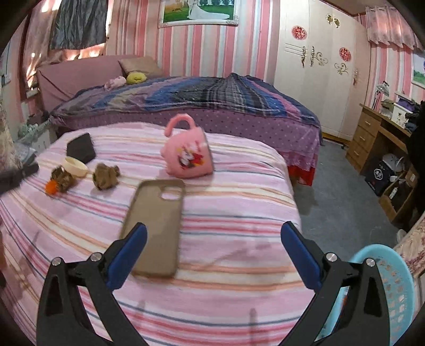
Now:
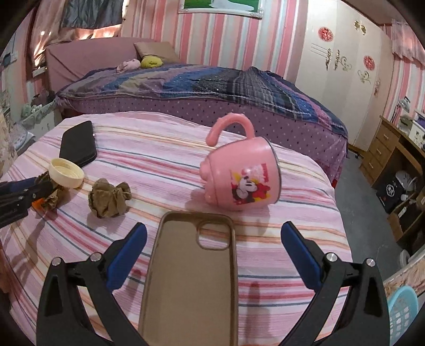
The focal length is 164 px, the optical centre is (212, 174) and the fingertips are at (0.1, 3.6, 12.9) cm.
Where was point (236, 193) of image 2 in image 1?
[181, 161]
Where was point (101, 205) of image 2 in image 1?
[100, 178]
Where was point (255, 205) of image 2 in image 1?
[198, 170]
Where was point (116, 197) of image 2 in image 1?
[110, 173]
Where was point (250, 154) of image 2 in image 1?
[187, 137]
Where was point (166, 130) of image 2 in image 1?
[145, 134]
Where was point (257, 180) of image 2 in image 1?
[192, 151]
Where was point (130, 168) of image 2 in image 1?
[120, 161]
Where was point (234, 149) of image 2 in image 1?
[180, 136]
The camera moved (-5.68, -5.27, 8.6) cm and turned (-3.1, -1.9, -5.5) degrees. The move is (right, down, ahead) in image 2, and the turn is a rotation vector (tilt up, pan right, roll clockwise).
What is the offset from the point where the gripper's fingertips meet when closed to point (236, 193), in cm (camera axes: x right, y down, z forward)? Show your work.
Match in image 1: (181, 161)
Lens distortion: small
Corrected for the turn = (181, 161) rotated by (3.1, 1.9, 5.5) degrees = (188, 149)
Parallax in x = 188 - 236 = -48 px
Pixels from centre = 188 - 212 = -24 px
Depth = (focal length * move right - pixels from centre * move ahead) / parallax = (164 * (-5.68) - (-24) * 8.6) / (-48) = (-931.52 - (-206.4)) / (-48) = -725.12 / (-48) = 15.1 cm
Right of the camera = (x - centre x) * depth / focal length = (236 - 212) * 15.1 / 164 = 2.2 cm
Down from the camera = (y - centre y) * depth / focal length = (193 - 174) * 15.1 / 164 = 1.7 cm
From the fingertips = (right, down, depth) - fingertips = (2.2, 1.7, 15.1) - (0.1, 3.6, 12.9) = (2.1, -1.9, 2.2) cm
Would the fingertips close on that exact spot? no
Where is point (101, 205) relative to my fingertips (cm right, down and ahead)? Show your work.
Match in image 1: (100, 178)
Lens distortion: too large to triangulate
Depth ~ 13.7 cm
Right of the camera ~ -11.4 cm
Down from the camera ~ 3.1 cm
From the fingertips = (right, down, depth) - fingertips = (-11.4, 3.1, 13.7) - (0.1, 3.6, 12.9) = (-11.5, -0.5, 0.8) cm
Would the fingertips close on that exact spot? no
